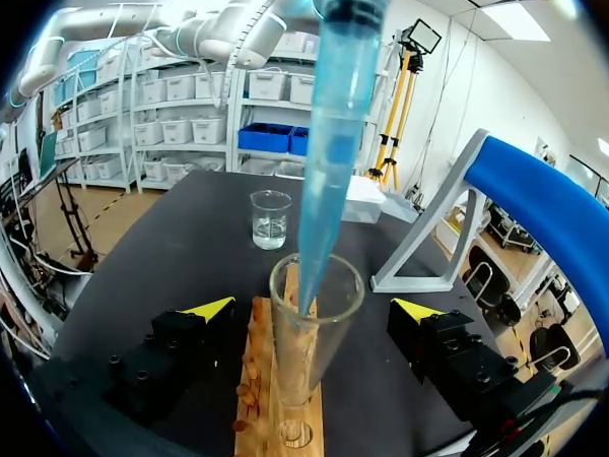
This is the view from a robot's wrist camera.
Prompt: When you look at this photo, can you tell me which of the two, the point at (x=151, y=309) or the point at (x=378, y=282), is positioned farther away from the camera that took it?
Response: The point at (x=378, y=282)

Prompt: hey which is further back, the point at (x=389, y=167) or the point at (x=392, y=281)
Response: The point at (x=389, y=167)

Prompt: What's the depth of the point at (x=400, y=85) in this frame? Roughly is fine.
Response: 1.18 meters

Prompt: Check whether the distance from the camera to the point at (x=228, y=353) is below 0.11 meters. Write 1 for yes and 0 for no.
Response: 0

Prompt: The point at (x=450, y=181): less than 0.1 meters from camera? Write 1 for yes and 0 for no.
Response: 0

